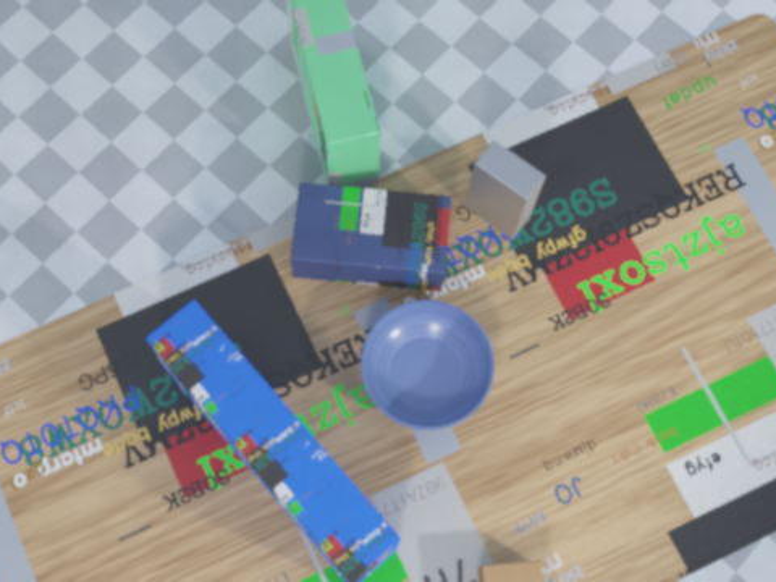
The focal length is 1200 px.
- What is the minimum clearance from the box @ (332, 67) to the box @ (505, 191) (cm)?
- Around 6.1 cm.
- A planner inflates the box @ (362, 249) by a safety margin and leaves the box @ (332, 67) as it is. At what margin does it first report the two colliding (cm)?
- Around 0.8 cm.
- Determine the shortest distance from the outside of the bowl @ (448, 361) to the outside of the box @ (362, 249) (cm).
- Around 1.4 cm.
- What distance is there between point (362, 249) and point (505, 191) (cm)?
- Around 9.7 cm.
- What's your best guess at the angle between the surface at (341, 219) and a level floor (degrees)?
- Around 0 deg.
